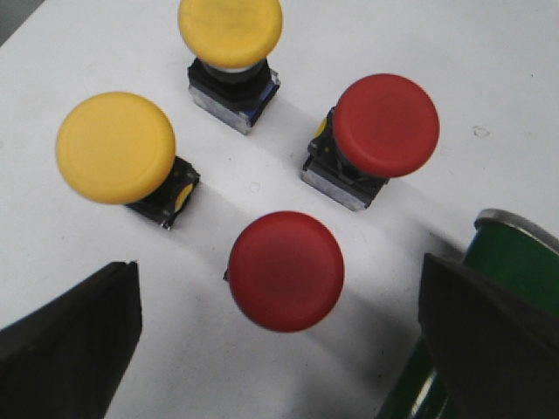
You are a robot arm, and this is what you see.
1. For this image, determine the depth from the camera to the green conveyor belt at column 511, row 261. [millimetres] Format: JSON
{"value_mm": 151}
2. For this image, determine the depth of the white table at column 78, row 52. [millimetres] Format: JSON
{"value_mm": 226}
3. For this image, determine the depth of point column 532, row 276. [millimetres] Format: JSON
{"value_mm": 150}
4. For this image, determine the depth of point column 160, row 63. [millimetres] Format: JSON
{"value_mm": 229}
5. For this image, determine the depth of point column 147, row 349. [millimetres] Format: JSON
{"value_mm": 200}
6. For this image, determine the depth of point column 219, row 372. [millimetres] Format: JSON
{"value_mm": 200}
